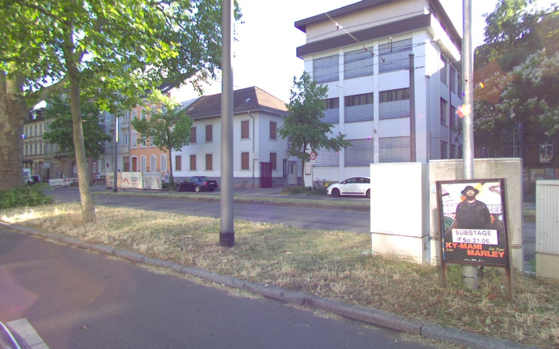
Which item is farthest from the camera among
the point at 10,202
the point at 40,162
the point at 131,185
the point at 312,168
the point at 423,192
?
the point at 40,162

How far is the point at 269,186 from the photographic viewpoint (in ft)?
122

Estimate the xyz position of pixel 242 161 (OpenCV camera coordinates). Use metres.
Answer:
(-3.86, -1.36, 37.53)

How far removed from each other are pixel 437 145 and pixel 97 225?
2694 cm

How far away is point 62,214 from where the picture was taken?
11370 mm

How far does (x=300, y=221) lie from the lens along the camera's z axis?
1166 cm

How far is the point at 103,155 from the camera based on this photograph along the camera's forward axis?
181 ft

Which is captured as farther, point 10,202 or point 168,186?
point 168,186

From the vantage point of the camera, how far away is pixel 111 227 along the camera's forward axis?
8.35 m

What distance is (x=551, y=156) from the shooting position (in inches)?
1431

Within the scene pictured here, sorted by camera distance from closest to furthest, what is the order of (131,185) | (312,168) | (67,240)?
1. (67,240)
2. (312,168)
3. (131,185)

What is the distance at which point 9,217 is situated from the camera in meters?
11.5

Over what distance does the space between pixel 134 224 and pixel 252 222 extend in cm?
307

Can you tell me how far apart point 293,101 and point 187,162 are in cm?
2039

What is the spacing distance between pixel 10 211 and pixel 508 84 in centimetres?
2546

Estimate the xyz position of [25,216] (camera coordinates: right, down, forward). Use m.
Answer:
(-7.83, 1.25, 11.30)

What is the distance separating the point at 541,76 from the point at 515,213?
20620mm

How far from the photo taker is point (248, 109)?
36.4 m

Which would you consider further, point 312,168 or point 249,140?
point 249,140

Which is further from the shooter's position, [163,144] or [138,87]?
[163,144]

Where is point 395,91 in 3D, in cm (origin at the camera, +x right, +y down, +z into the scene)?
(931, -647, 2777)

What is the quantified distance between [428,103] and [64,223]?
79.9 feet

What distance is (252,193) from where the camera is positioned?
31196 millimetres
